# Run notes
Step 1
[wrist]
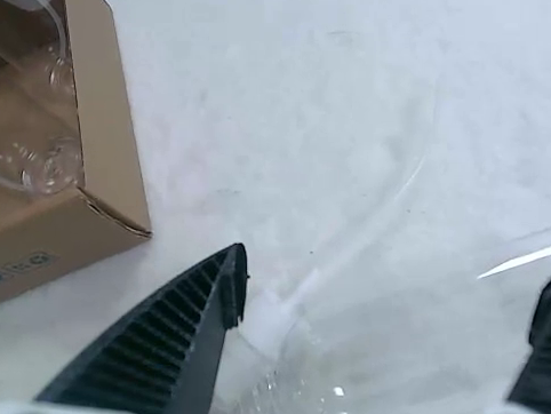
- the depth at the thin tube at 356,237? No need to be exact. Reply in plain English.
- Its depth is about 0.21 m.
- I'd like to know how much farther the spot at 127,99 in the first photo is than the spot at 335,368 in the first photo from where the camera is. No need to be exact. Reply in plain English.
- Looks like 0.08 m.
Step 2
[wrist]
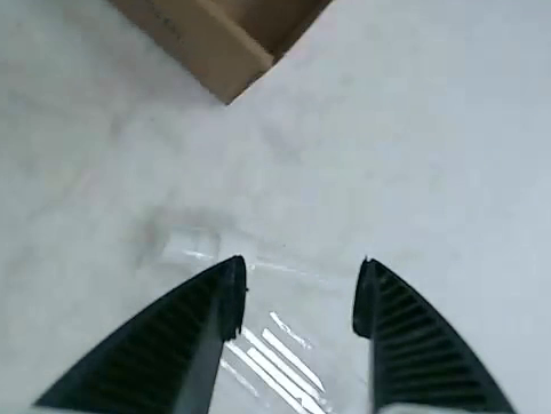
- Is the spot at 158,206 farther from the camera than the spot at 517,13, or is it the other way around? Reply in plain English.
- The spot at 517,13 is further.
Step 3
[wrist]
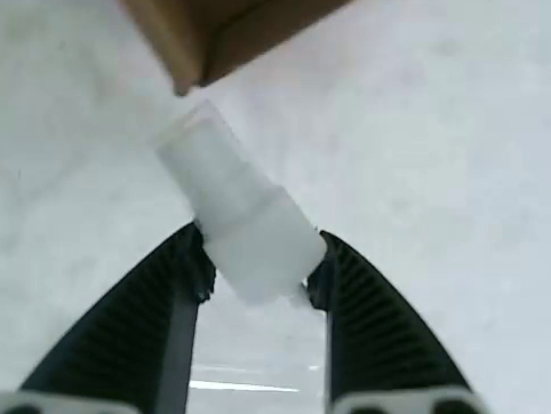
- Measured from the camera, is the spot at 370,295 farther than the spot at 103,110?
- No.
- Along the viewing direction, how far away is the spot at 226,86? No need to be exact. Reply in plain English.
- Somewhere near 0.15 m.
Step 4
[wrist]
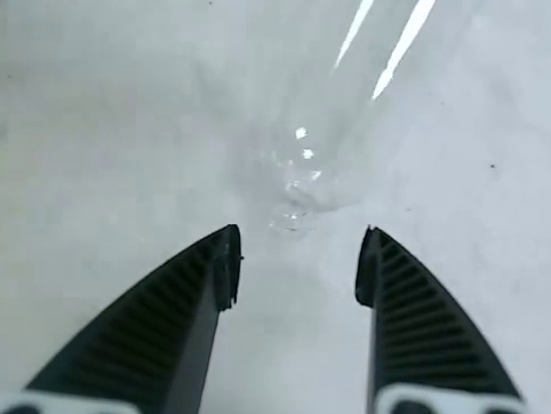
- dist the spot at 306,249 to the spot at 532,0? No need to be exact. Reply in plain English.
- About 0.12 m.
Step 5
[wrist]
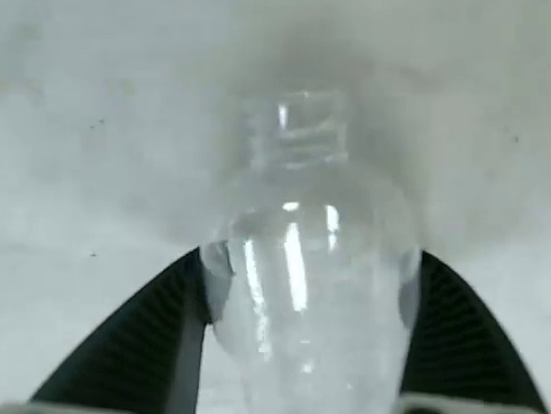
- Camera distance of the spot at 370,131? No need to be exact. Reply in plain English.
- Maybe 0.12 m.
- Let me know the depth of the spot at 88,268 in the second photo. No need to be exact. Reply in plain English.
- I'd say 0.21 m.
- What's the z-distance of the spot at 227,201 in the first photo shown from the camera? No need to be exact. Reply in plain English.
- Somewhere near 0.23 m.
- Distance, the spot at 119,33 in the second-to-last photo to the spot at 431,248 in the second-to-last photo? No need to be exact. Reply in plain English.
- Somewhere around 0.14 m.
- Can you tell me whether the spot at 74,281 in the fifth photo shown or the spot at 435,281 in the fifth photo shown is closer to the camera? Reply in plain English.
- The spot at 435,281 in the fifth photo shown is in front.
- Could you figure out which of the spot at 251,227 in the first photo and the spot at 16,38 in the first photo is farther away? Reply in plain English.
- The spot at 16,38 in the first photo is deeper.
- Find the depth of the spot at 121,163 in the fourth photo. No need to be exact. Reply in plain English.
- Depth: 0.19 m.
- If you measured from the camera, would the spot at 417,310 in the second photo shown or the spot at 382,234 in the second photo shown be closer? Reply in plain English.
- The nearer one is the spot at 417,310 in the second photo shown.
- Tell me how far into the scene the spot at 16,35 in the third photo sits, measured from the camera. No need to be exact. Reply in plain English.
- Looks like 0.14 m.
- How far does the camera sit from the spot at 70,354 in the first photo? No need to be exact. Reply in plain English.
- 0.22 m or so.
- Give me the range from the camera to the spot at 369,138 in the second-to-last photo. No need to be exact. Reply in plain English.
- Around 0.18 m.
